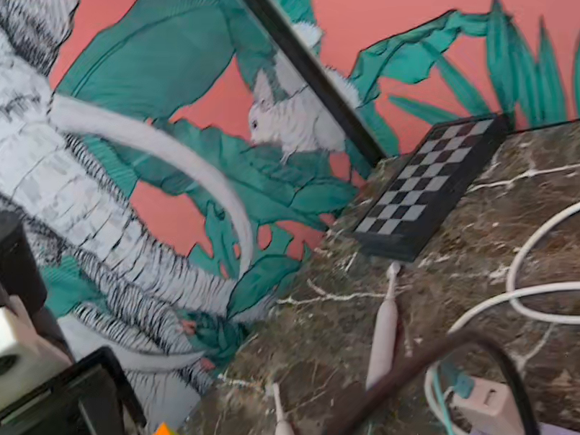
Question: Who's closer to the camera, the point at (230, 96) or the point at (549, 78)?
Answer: point at (549, 78)

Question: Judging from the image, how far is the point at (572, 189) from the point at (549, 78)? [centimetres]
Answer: 18.6

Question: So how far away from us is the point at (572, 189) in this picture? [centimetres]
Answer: 60.4

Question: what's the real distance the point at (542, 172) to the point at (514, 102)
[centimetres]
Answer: 15.6

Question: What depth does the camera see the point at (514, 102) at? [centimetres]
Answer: 77.3

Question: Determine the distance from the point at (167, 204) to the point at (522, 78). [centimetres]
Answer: 56.9

